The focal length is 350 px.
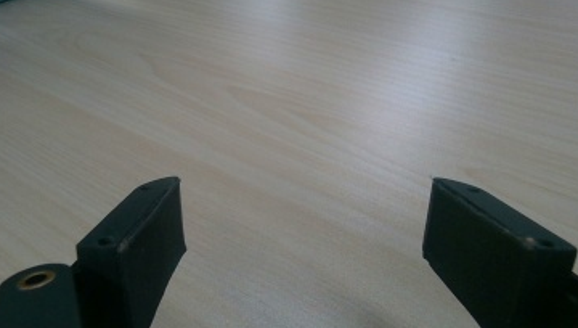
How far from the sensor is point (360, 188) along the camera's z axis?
165mm

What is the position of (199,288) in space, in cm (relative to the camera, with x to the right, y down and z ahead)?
(-3.3, 4.6, 12.6)

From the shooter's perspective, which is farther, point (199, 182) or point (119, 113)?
point (119, 113)

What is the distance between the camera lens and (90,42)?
27.1 centimetres

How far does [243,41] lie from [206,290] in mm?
208

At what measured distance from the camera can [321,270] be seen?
13.3cm

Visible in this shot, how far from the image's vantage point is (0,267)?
0.421ft

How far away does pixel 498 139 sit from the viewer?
0.195m

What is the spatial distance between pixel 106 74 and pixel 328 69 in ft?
0.503

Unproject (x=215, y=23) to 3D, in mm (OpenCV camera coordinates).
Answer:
(-63, -121, 301)

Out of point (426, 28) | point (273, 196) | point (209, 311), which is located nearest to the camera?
point (209, 311)

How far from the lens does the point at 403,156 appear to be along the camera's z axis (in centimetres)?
18.3

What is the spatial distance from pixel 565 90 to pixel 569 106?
0.065ft

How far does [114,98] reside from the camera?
0.703 ft

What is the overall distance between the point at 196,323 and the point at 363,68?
0.198m

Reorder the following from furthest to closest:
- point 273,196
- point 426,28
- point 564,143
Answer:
point 426,28 → point 564,143 → point 273,196

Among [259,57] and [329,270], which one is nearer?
[329,270]

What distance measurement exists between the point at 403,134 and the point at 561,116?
0.098m

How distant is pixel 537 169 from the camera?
17.8cm

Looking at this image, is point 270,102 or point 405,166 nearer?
point 405,166

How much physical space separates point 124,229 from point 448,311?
11.2 centimetres

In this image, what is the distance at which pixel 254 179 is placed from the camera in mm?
167

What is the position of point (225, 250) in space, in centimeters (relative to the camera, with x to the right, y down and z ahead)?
(-2.6, 3.5, 13.8)
